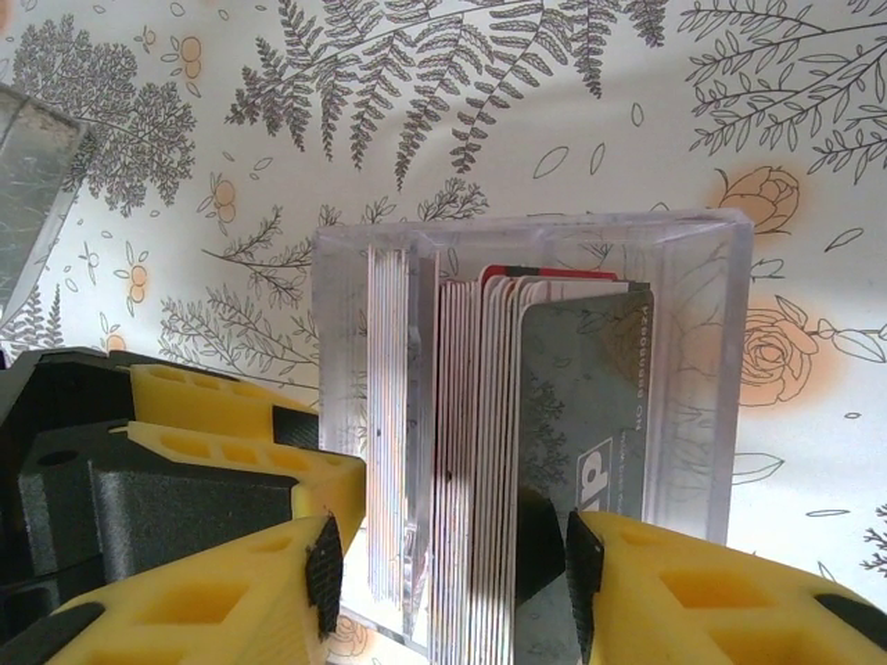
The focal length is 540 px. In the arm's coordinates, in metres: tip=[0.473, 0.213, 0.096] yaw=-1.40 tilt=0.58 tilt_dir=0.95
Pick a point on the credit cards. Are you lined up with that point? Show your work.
Credit cards: pixel (478, 457)
Where the gripper would land: (463, 529)
Offset right in the picture ≈ 0.005 m
Offset up in the picture ≈ 0.014 m
Picture right, in the arm's axes = (cos(yaw), sin(yaw)) = (cos(-1.40), sin(-1.40)) = (0.170, -0.985)
Picture up, in the arm's axes = (-sin(yaw), cos(yaw)) = (0.985, 0.170)
Move = offset right × picture right + offset up × picture up = 0.005 × (0.170, -0.985) + 0.014 × (0.985, 0.170) = (0.015, -0.003) m
New position = tip + move = (0.473, 0.213) + (0.015, -0.003) = (0.488, 0.210) m
Distance to move = √(0.015² + (-0.003)²) = 0.015 m
Lined up (within 0.02 m)? 0.015 < 0.02, so yes
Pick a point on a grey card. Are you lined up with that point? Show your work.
Grey card: pixel (591, 416)
Where the gripper would land: (463, 529)
Offset right in the picture ≈ 0.020 m
Offset up in the picture ≈ 0.019 m
Picture right, in the arm's axes = (cos(yaw), sin(yaw)) = (cos(-1.40), sin(-1.40)) = (0.170, -0.985)
Picture up, in the arm's axes = (-sin(yaw), cos(yaw)) = (0.985, 0.170)
Move = offset right × picture right + offset up × picture up = 0.020 × (0.170, -0.985) + 0.019 × (0.985, 0.170) = (0.022, -0.016) m
New position = tip + move = (0.473, 0.213) + (0.022, -0.016) = (0.495, 0.197) m
Distance to move = √(0.022² + (-0.016)²) = 0.027 m
Lined up (within 0.02 m)? 0.027 ≥ 0.02, so no
